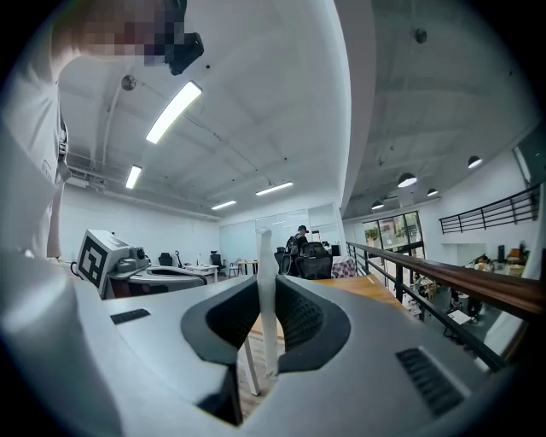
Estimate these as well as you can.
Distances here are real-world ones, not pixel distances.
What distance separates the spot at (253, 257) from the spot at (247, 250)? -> 40 cm
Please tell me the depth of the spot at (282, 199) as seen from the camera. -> 490 cm
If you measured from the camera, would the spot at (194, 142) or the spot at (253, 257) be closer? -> the spot at (194, 142)
